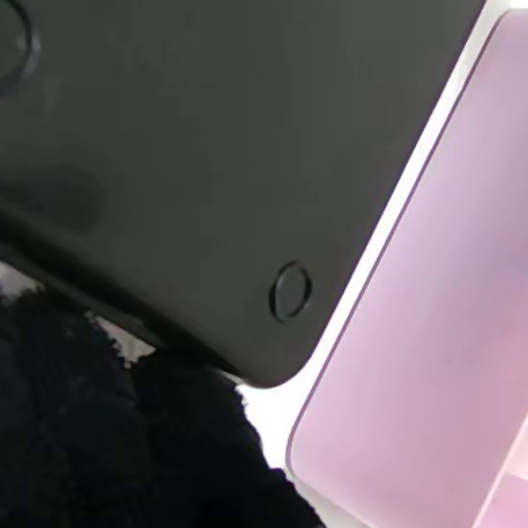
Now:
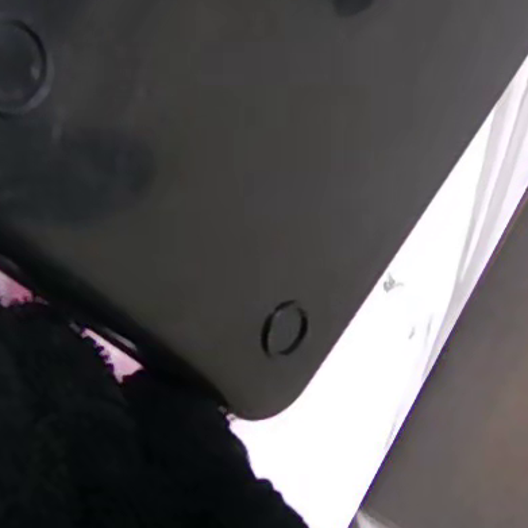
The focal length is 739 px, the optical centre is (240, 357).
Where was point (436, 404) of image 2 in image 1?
out of view
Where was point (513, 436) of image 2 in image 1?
out of view
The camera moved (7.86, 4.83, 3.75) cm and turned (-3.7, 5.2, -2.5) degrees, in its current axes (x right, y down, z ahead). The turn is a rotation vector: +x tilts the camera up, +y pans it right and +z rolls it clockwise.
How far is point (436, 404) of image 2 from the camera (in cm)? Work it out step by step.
Same point in image 1: out of view, so can't triangulate
Depth by eye: about 48.5 cm
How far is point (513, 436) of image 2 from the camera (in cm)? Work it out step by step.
Same point in image 1: out of view, so can't triangulate
Depth by eye: about 45.1 cm
